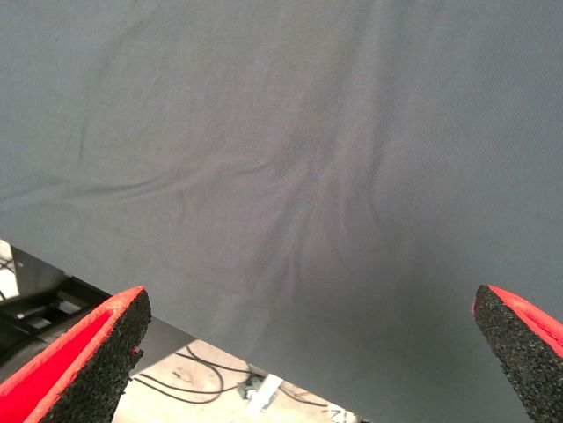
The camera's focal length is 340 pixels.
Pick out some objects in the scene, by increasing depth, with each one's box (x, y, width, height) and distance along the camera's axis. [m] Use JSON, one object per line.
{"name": "gray cloth", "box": [0, 0, 563, 423], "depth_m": 0.219}
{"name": "black plastic part", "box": [0, 278, 109, 100], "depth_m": 0.645}

